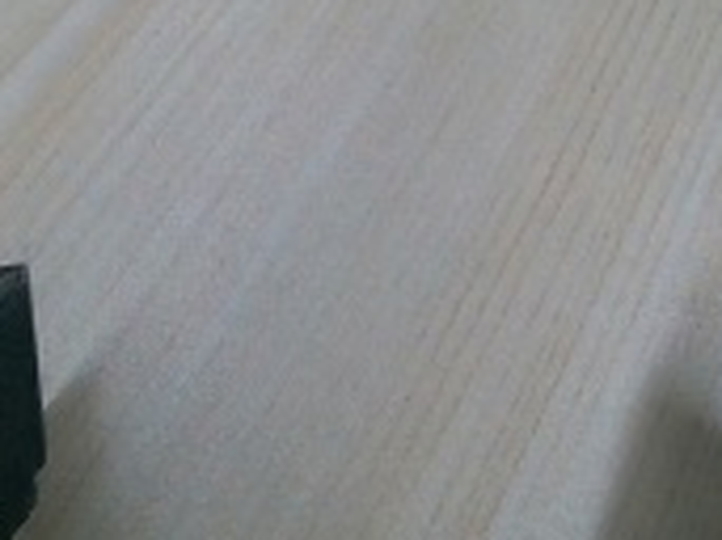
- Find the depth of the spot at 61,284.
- 11.1 cm.
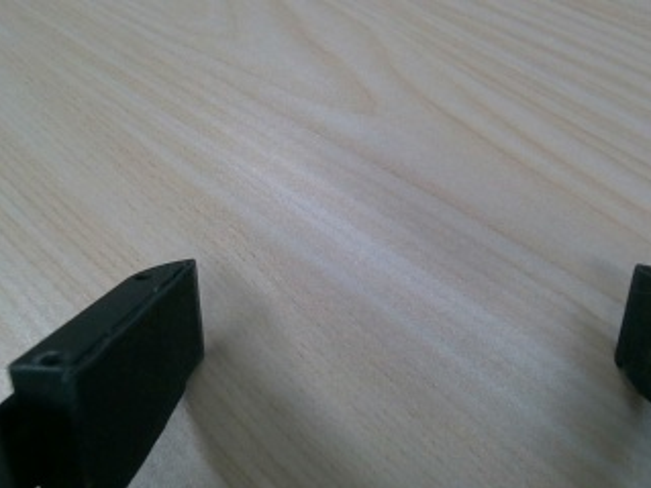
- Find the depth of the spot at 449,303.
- 10.1 cm.
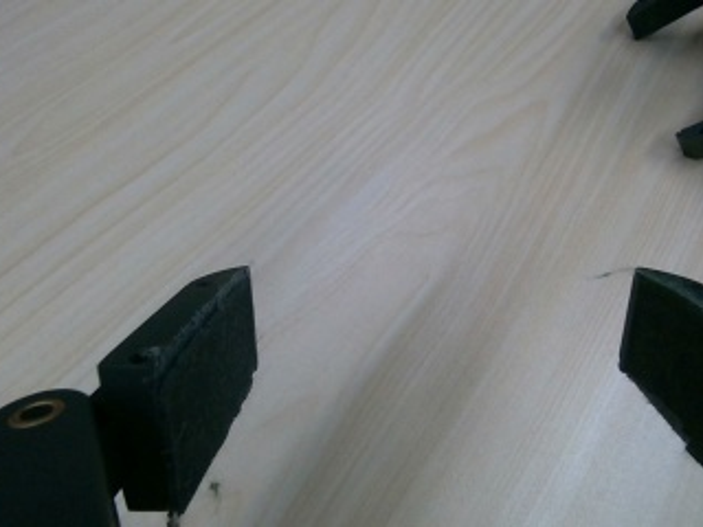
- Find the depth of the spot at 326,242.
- 21.7 cm.
